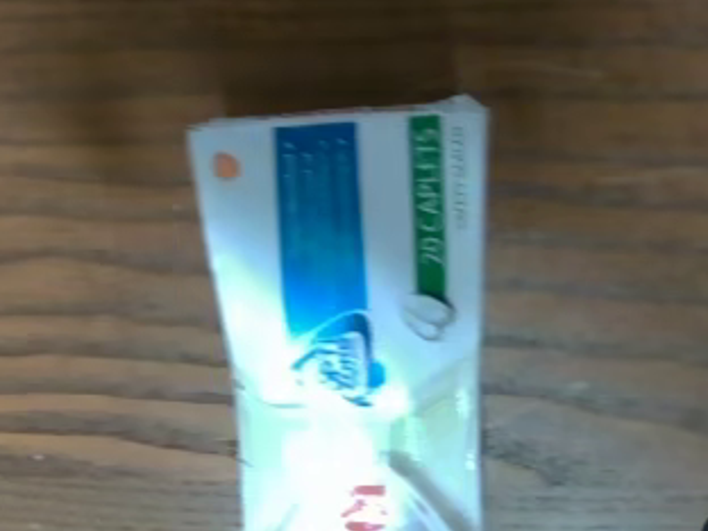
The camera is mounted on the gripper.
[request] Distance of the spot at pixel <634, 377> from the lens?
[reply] 162 mm.
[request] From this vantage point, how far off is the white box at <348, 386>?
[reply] 131 mm.
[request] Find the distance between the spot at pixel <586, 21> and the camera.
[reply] 147 mm.
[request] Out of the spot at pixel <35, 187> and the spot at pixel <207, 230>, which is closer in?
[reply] The spot at pixel <207, 230>.
